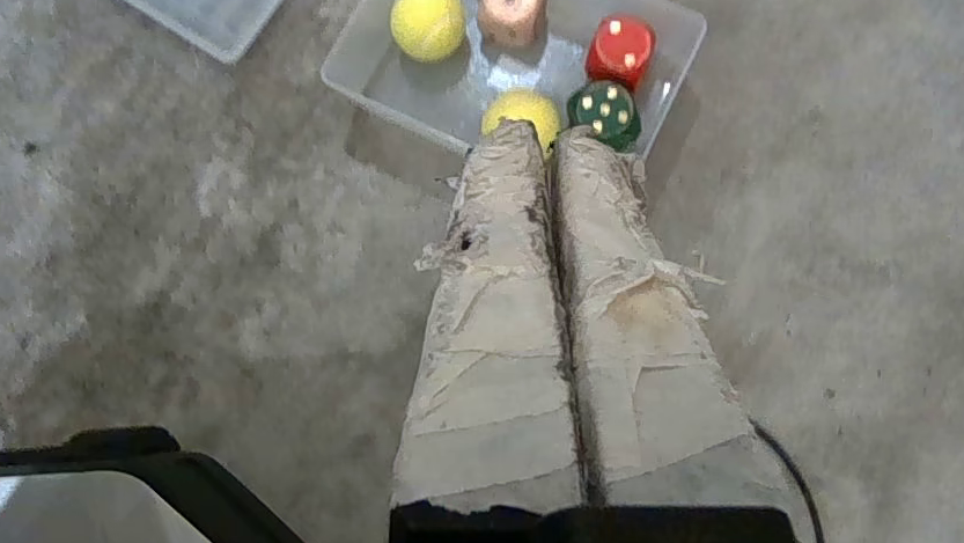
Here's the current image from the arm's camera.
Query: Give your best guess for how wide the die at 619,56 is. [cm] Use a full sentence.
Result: The width across the die at 619,56 works out to 4.9 cm.
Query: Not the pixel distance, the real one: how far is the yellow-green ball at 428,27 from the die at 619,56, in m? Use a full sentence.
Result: Measured in 3D, the distance from the yellow-green ball at 428,27 to the die at 619,56 is 0.159 m.
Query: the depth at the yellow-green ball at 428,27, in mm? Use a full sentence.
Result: The yellow-green ball at 428,27 sits 620 mm from the camera.
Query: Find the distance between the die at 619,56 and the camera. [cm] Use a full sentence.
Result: The camera sees the die at 619,56 at a depth of 60.2 cm.
